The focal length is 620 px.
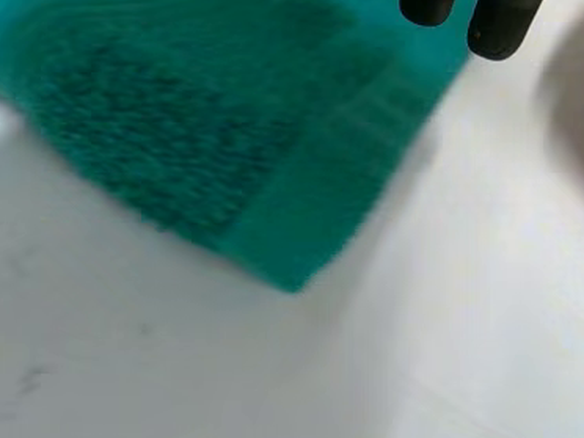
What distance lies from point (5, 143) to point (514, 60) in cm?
20.2

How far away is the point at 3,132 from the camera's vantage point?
0.137 meters

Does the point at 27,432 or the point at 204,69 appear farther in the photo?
the point at 204,69

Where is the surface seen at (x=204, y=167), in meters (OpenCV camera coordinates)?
(-0.022, -0.013, 0.157)

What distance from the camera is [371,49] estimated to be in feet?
0.699

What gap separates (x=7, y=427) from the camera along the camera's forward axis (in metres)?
0.109

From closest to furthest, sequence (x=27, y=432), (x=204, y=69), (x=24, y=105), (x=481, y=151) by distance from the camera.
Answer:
(x=27, y=432) → (x=24, y=105) → (x=204, y=69) → (x=481, y=151)

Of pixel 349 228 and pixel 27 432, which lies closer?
pixel 27 432

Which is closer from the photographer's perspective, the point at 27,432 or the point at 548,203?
the point at 27,432

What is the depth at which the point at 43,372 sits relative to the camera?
116mm

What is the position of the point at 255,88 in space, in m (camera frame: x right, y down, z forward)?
(-0.011, -0.038, 0.178)

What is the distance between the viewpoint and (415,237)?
18.1 cm

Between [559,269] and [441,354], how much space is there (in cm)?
6.2

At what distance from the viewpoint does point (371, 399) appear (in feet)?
0.482

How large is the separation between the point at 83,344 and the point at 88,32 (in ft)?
0.279

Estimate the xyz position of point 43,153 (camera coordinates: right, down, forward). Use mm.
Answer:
(-58, -15, 140)

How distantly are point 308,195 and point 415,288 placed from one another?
0.124 ft

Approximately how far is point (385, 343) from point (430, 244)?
0.125ft

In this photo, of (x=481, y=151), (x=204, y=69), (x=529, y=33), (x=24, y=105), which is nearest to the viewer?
(x=24, y=105)

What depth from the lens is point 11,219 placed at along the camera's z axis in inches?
5.05

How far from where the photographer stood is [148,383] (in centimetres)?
12.5

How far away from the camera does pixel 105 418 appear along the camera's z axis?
118 millimetres
